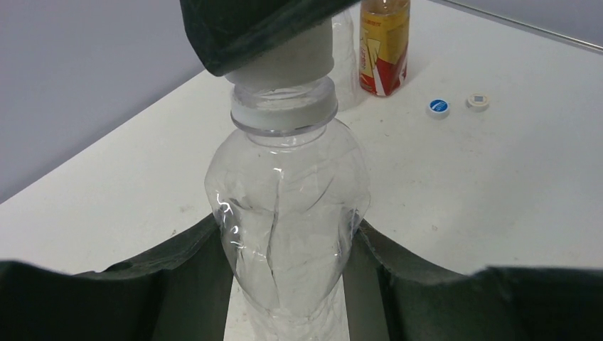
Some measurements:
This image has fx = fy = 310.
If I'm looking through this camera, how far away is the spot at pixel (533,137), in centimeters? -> approximately 41.3 cm
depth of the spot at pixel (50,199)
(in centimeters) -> approximately 50.9 cm
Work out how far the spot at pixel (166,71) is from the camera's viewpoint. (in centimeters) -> approximately 59.3 cm
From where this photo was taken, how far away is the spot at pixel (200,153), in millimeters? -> approximately 505 mm
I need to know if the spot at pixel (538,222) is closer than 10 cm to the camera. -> no
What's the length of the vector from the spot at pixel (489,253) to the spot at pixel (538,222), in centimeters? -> approximately 7.1 cm
